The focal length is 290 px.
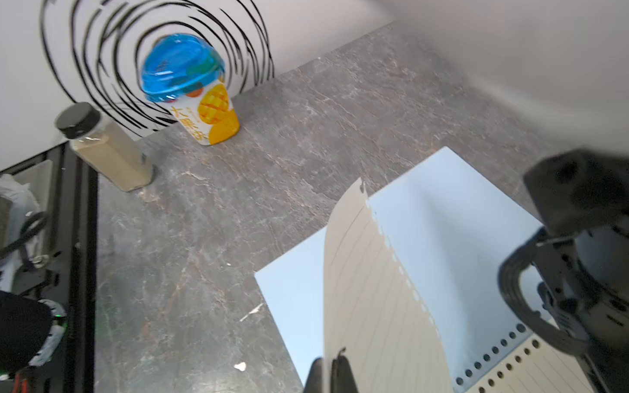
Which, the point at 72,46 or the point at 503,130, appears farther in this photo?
the point at 72,46

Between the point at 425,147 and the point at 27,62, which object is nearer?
the point at 425,147

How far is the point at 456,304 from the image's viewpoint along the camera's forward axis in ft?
0.81

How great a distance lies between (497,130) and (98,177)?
0.55 m

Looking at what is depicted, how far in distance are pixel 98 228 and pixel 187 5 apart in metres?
0.32

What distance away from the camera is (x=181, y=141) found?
1.466ft

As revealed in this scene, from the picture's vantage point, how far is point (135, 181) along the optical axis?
1.314 ft

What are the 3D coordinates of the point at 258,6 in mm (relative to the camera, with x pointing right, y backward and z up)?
(-88, -479, 282)

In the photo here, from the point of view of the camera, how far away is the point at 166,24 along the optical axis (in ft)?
1.48

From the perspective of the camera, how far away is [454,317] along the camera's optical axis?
0.797 feet

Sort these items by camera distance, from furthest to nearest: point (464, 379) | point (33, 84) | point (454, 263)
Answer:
1. point (33, 84)
2. point (454, 263)
3. point (464, 379)

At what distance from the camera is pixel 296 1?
0.49 meters

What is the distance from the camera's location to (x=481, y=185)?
1.000 ft

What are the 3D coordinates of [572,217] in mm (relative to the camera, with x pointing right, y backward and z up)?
(78, -84, -6)

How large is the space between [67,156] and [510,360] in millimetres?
628

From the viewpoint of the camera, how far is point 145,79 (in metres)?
0.34

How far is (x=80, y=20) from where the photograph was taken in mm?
411

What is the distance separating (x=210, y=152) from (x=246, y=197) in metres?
0.10

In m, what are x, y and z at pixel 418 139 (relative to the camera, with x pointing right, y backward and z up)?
(0.130, -0.358, 0.066)

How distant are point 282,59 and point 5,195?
452mm

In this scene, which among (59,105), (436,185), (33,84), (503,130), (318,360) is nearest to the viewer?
(318,360)

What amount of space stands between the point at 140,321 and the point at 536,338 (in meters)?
0.37
